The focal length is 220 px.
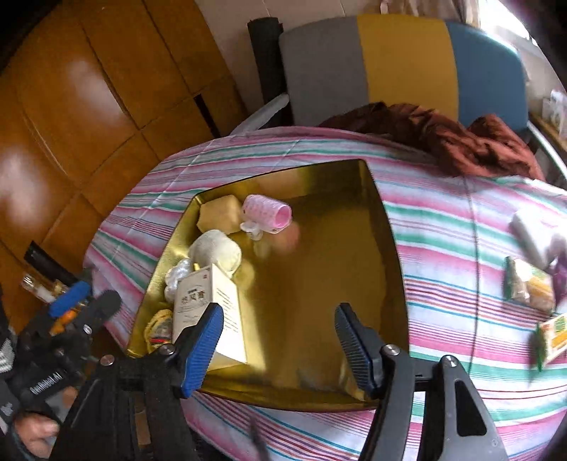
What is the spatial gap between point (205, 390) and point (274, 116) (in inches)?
36.93

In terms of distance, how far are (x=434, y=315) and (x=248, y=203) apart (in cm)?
26.4

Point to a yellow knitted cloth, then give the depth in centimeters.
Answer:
(160, 325), 19.4 centimeters

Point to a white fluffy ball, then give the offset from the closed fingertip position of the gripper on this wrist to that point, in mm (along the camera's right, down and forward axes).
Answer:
(216, 250), offset (-73, -34, 116)

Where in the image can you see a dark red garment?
(461,138)

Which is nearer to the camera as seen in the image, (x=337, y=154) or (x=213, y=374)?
(x=213, y=374)

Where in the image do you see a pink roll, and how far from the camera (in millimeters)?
(268,214), 273 millimeters

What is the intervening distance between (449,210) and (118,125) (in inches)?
42.84

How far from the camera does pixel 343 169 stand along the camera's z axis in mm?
266

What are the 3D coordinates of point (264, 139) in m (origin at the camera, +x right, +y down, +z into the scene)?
(-0.035, -0.271, 0.501)

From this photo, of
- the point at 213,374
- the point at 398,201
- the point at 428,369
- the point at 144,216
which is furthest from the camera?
the point at 144,216

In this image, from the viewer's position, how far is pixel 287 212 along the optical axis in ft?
0.924

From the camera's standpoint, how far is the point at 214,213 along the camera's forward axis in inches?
12.15

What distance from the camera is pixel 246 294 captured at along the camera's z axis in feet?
0.803

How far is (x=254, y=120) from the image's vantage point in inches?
27.35

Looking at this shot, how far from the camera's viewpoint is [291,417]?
0.485 feet

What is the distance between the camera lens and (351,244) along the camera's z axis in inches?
9.49

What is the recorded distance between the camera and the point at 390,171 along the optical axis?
0.294 metres

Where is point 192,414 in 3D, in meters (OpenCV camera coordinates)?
(-0.092, 0.177, 0.168)

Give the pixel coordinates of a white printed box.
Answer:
[226,313]

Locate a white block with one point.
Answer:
(532,230)

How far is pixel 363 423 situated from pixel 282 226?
0.796ft

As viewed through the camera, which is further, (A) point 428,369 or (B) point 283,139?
(B) point 283,139
